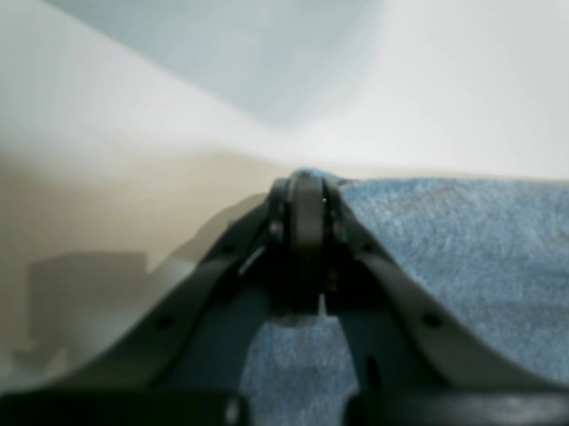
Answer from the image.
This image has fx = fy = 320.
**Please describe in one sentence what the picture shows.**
The picture shows a close view of a dark gripper at the edge of a blue-grey cloth, with a blurred pale surface and soft shadows behind it.

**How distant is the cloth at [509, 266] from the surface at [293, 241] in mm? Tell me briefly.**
Roughly 109 millimeters in a straight line.

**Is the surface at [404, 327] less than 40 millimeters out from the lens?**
nope

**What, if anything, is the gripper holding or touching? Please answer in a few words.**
A piece of fabric

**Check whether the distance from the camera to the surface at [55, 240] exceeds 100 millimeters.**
yep

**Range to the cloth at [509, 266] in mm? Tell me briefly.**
About 140 millimeters.

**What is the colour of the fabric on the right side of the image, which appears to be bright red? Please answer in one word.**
Blue

